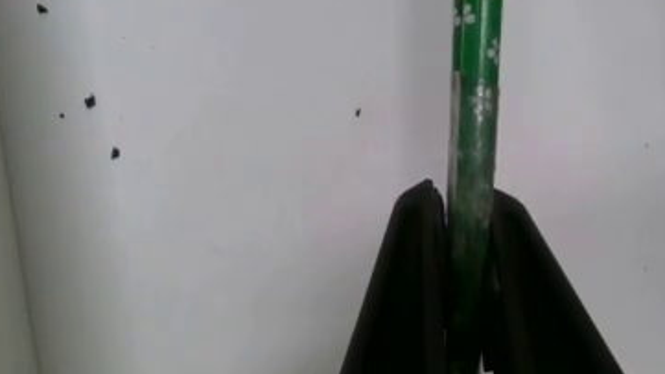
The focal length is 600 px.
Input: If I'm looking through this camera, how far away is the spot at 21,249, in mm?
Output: approximately 202 mm
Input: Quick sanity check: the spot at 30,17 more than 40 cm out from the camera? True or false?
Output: false
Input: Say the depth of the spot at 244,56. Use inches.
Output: approximately 8.7 in
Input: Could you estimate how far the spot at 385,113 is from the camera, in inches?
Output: approximately 8.7 in
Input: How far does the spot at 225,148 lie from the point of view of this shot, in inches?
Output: approximately 8.6 in
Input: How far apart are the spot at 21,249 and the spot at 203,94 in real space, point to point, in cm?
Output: approximately 7.6 cm
